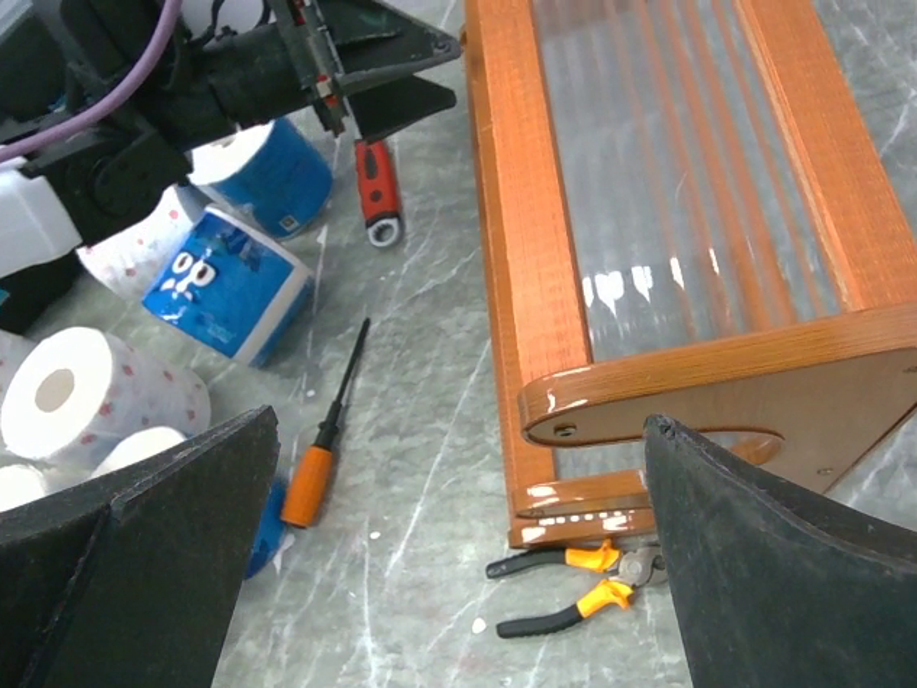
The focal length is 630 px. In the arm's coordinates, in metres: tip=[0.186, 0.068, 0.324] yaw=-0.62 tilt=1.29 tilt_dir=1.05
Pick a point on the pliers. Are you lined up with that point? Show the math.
Pliers: pixel (636, 565)
Spot straight below the gripper: (593, 516)
Error right in the picture: about -0.001 m
Error up in the picture: about -0.014 m
Picture right, in the arm's axes = (cos(yaw), sin(yaw)) = (cos(-0.62), sin(-0.62)) = (0.814, -0.581)
Picture up, in the arm's axes = (-sin(yaw), cos(yaw)) = (0.581, 0.814)
Move = error right * picture right + error up * picture up = -0.001 * (0.814, -0.581) + (-0.014) * (0.581, 0.814) = (-0.009, -0.011) m
Target = tip + move = (0.186, 0.068) + (-0.009, -0.011) = (0.177, 0.057) m
Distance to move = sqrt((-0.009)^2 + (-0.011)^2) = 0.014 m
Lined up (within 0.02 m)? 0.014 < 0.02, so yes
